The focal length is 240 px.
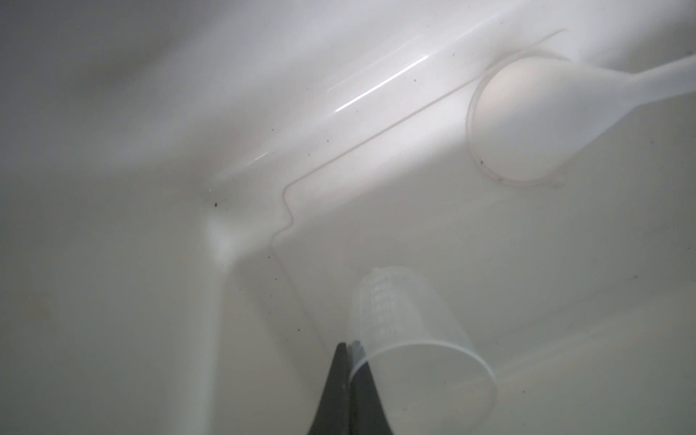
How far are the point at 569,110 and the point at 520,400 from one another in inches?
6.66

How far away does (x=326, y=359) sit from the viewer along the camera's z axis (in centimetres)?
15.9

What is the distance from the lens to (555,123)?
0.13m

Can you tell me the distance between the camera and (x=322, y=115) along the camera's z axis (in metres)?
0.13

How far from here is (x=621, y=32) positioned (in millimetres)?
121

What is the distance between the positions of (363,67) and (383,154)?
4.3 centimetres

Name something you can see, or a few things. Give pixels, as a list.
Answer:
- small clear graduated cup [410, 330]
- clear funnel [528, 120]

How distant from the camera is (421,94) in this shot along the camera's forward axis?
0.421 feet

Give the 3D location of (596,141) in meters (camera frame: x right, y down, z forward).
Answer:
(0.133, -0.038, 0.130)

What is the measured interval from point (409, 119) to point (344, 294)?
0.336 ft

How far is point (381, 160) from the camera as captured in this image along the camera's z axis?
13.7cm

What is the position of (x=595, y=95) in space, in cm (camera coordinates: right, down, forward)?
(12.8, -5.9, 12.6)

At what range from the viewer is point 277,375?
0.505 feet

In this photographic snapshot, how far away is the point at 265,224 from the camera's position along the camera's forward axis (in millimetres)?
146

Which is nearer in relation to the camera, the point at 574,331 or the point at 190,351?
the point at 190,351

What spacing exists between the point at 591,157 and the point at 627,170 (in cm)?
2.1

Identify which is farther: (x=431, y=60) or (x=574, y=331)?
(x=574, y=331)
